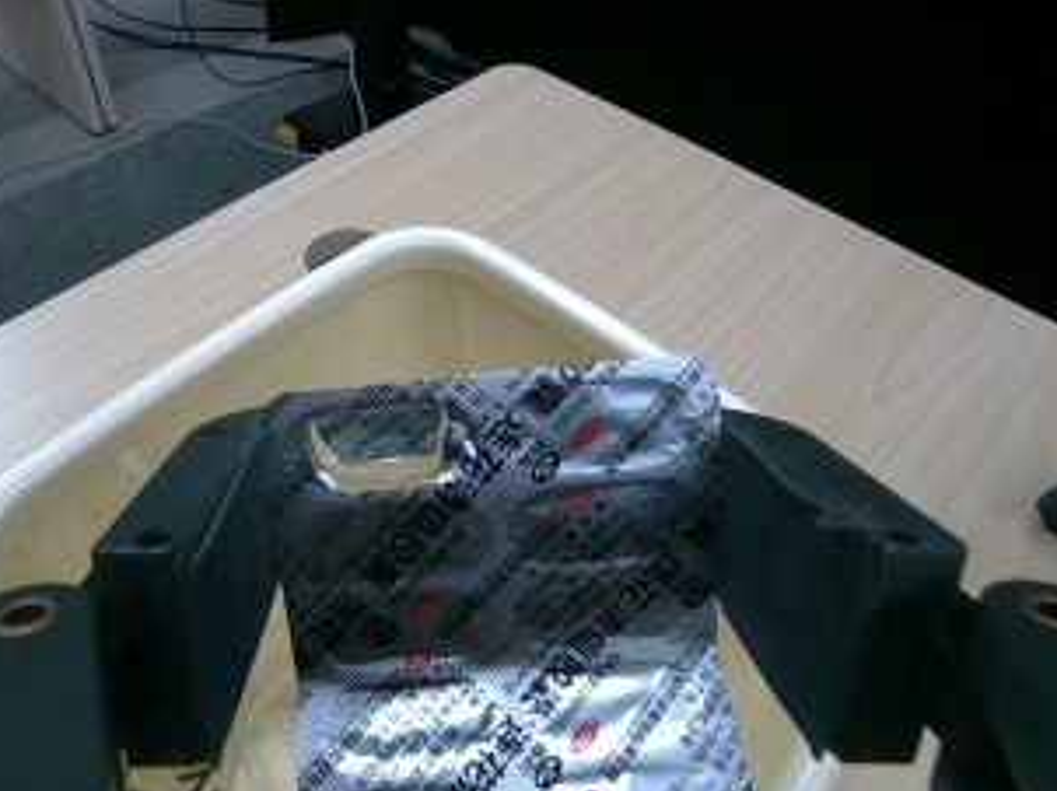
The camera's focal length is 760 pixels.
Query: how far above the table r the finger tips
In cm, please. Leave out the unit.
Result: 19.5
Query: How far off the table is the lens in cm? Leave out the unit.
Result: 29.0
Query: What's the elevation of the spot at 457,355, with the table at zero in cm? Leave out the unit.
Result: 11.0
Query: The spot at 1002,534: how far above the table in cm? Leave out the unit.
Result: 0.0
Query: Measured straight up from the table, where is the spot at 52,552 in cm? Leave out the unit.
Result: 13.2
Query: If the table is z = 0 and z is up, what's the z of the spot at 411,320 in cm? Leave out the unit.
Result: 12.5
